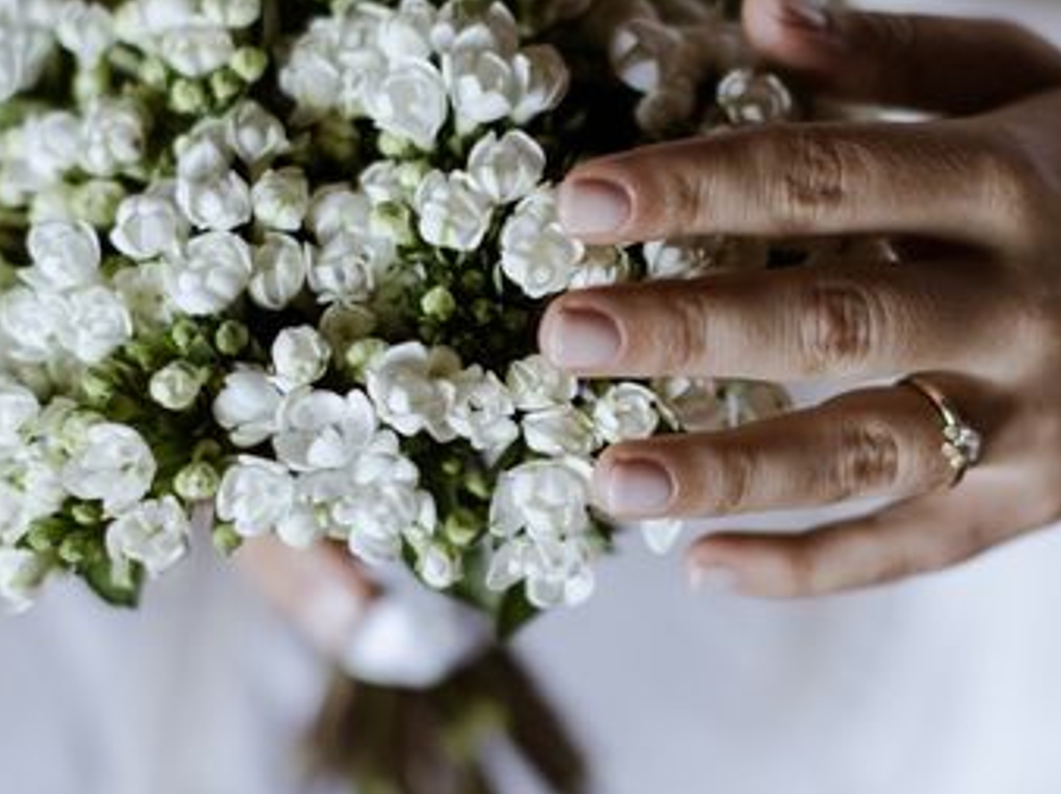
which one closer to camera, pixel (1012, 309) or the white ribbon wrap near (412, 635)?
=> pixel (1012, 309)
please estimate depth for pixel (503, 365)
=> 57.7 centimetres
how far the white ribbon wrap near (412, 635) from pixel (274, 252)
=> 16.5 centimetres
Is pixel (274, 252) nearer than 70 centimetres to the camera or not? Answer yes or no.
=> yes
